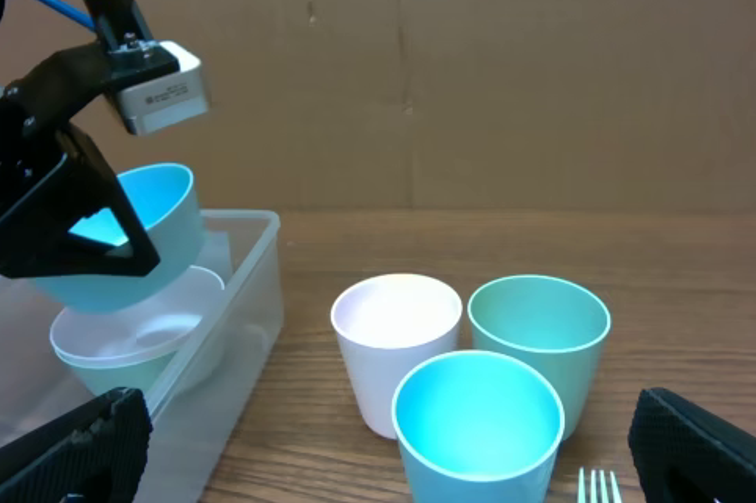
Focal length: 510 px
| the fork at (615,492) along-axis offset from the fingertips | 12.1 centimetres |
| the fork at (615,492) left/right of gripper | Right |
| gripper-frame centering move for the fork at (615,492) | Right: 12.6 centimetres / down: 17.3 centimetres |
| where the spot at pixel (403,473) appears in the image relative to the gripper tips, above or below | Below |
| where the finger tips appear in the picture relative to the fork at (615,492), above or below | Above |
